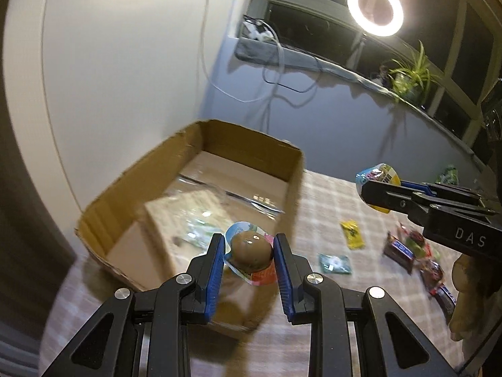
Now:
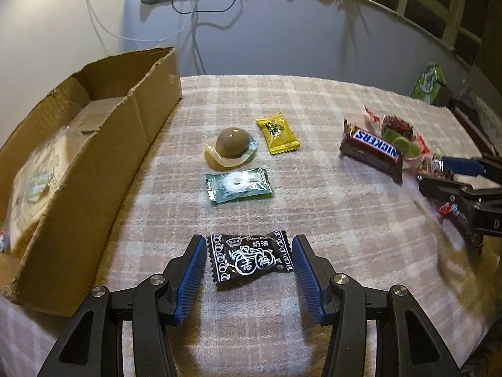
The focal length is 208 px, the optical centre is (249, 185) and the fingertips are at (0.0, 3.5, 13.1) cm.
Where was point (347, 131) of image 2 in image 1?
[389, 240]
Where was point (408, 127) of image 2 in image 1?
[422, 238]
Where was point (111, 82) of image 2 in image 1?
[228, 145]
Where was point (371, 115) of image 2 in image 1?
[401, 226]
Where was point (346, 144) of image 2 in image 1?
[386, 248]
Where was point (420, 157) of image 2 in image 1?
[425, 259]
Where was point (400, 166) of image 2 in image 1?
[412, 263]
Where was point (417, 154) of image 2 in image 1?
[424, 256]
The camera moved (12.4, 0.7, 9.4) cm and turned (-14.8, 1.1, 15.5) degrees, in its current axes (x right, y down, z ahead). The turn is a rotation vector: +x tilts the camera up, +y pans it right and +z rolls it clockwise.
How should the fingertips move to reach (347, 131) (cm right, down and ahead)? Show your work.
Same point in image 1: (389, 240)
Lens distortion: too large to triangulate
Estimated depth: about 17.1 cm
Right of the camera: about 9.0 cm
Down from the camera: about -4.9 cm
Offset = (right, down, depth) - fingertips = (9.0, -4.9, 17.1) - (0.0, 3.5, 13.1) = (9.0, -8.4, 4.0) cm
Between the fingers? no
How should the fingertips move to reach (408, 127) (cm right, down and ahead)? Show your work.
Same point in image 1: (422, 238)
Lens distortion: too large to triangulate
Estimated depth: about 17.1 cm
Right of the camera: about 17.3 cm
Down from the camera: about -6.4 cm
Offset = (right, down, depth) - fingertips = (17.3, -6.4, 17.1) - (0.0, 3.5, 13.1) = (17.3, -9.9, 4.0) cm
Between the fingers? no
